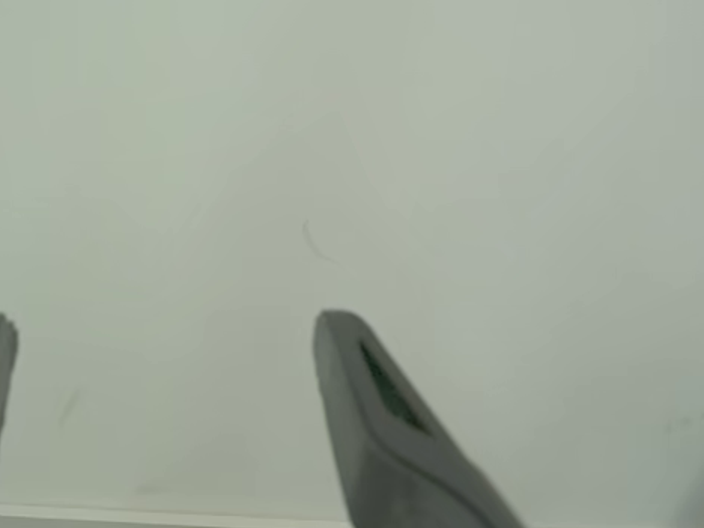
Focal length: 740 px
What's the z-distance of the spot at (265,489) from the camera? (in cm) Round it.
73 centimetres
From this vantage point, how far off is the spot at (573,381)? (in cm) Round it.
74 centimetres
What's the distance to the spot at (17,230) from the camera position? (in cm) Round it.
57 centimetres
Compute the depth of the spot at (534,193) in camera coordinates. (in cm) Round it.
65 centimetres
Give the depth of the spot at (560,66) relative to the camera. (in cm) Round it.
61 centimetres
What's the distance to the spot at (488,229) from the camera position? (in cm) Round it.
66 centimetres
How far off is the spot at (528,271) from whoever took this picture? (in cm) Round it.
68 centimetres
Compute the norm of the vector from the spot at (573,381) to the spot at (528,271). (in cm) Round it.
13 centimetres
